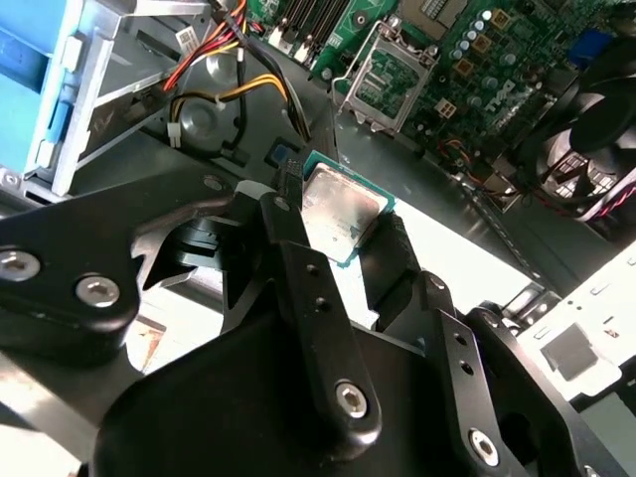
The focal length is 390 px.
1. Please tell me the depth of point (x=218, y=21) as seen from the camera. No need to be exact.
244 mm
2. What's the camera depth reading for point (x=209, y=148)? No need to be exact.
333 mm
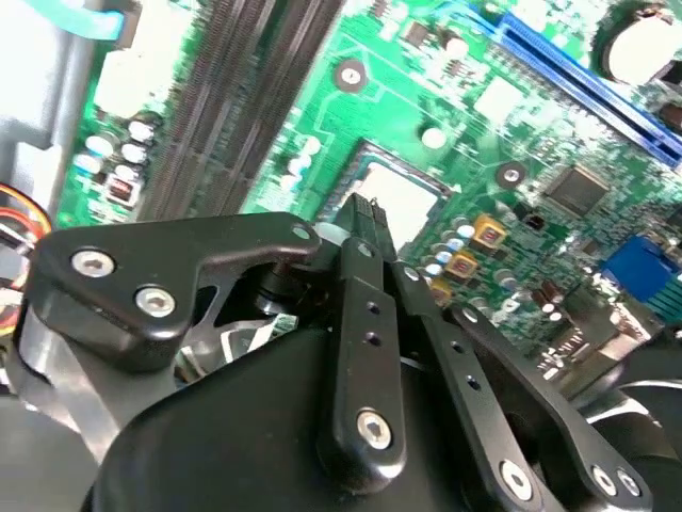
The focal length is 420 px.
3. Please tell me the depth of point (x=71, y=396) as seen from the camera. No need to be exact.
66 mm
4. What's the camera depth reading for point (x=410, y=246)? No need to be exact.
185 mm
